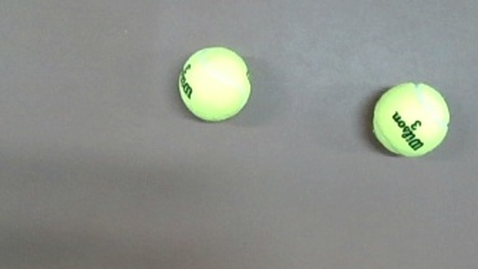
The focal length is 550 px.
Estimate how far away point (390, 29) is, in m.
0.532
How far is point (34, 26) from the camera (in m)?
0.538
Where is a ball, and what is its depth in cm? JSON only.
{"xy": [214, 86], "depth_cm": 48.4}
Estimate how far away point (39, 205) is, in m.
0.568
